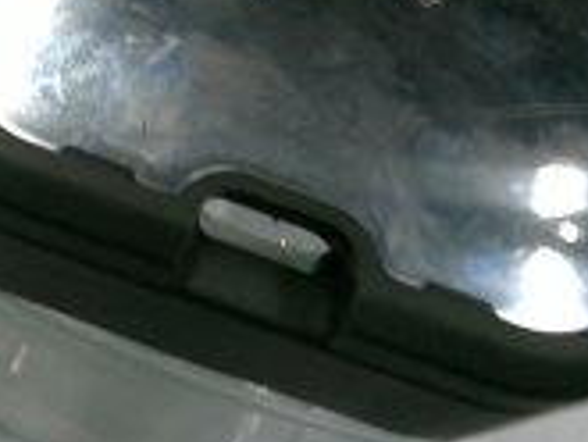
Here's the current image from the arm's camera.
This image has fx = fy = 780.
Find the real distance, not the image one, between the spot at pixel 468,201 and the spot at pixel 564,361. Tell me briefly.
About 1.6 cm.
Find the real distance, not the image one, between the spot at pixel 322,304 and the spot at pixel 112,19. Tell me briefly.
About 3.3 cm.
Find the real distance, not the image one, between the spot at pixel 418,8 and the spot at pixel 272,151. Tell me briefly.
About 2.8 cm.
Find the distance between the spot at pixel 272,151 and the camera. Tell me briefly.
The depth is 7.1 cm.
For this image, is the spot at pixel 144,80 less than 10 cm away from the camera?
yep
Estimate the camera's range to the spot at pixel 322,304. Tell me briefly.
7.0 cm from the camera.
Along the viewing direction, how far away is the spot at pixel 112,19? Tell me briefly.
It's about 7.2 cm away.
What depth would a depth sensor at the camera report for the spot at pixel 418,8? Tell me briefly.
The spot at pixel 418,8 sits about 8.7 cm away.
